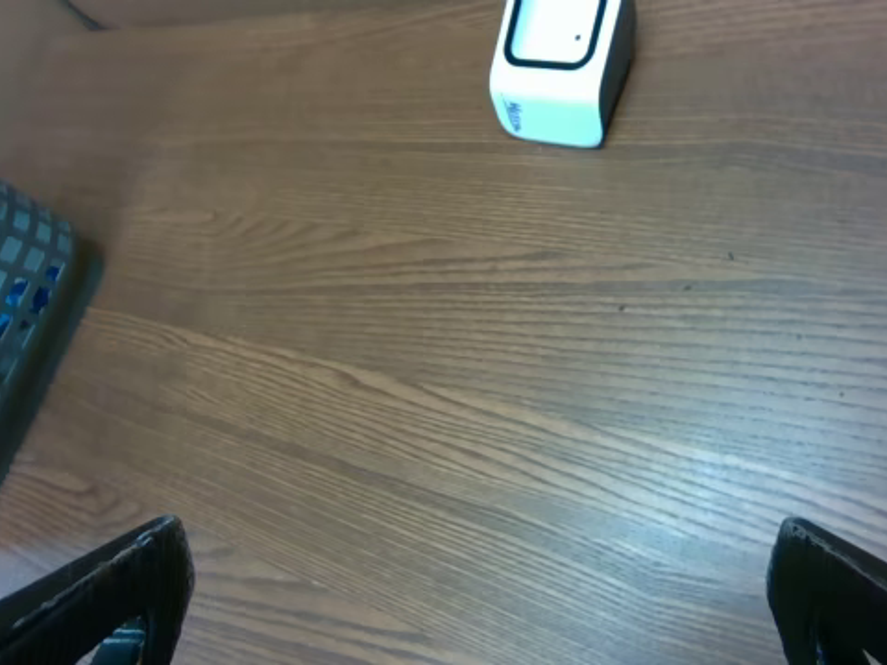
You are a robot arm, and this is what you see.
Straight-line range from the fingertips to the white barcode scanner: 41.9 cm.
